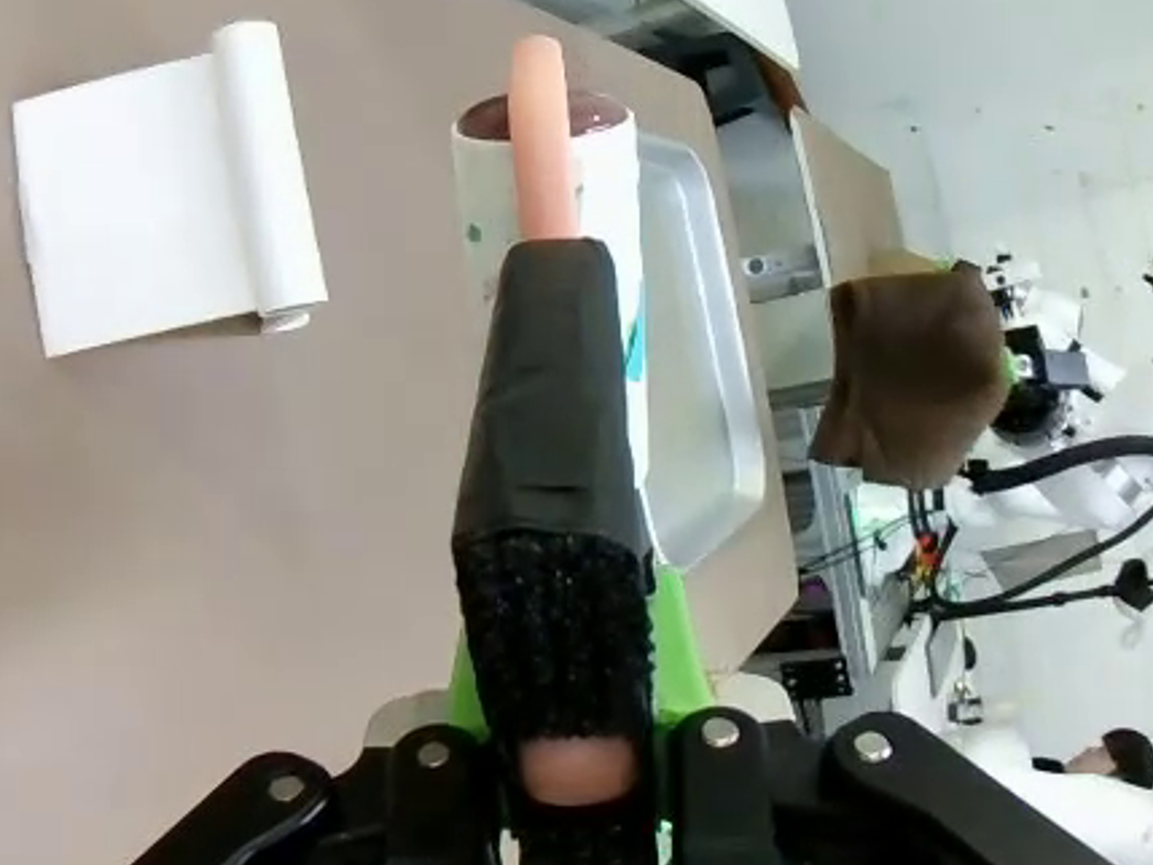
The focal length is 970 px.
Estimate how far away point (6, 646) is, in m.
0.299
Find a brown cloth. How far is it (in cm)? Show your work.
Pixel: (920, 350)
Opposite edges: (900, 484), (929, 273)
Span in pixels = √((929 - 900)² + (484 - 273)²) = 213 px
True span ≈ 14.8 cm
Depth = focal length × true span / span in pixels = 970 × 14.8 / 213 = 67.4 cm
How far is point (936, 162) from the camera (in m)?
3.428
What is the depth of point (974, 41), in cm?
327.6
